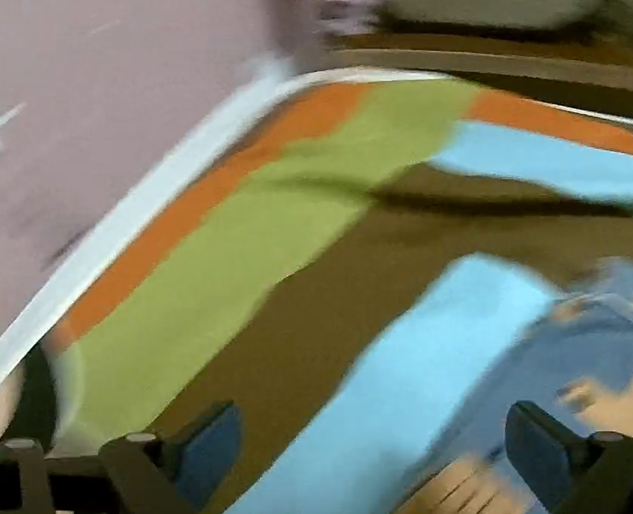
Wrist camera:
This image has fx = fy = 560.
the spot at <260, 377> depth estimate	27.2 centimeters
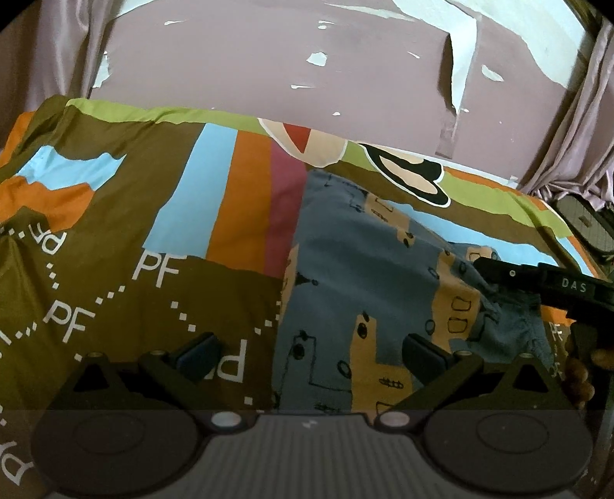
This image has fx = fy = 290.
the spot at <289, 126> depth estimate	37.6 centimeters
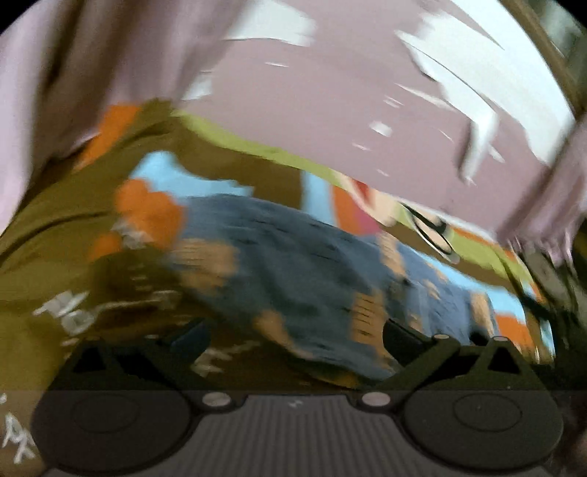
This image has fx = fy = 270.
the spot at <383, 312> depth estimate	26.7 centimeters
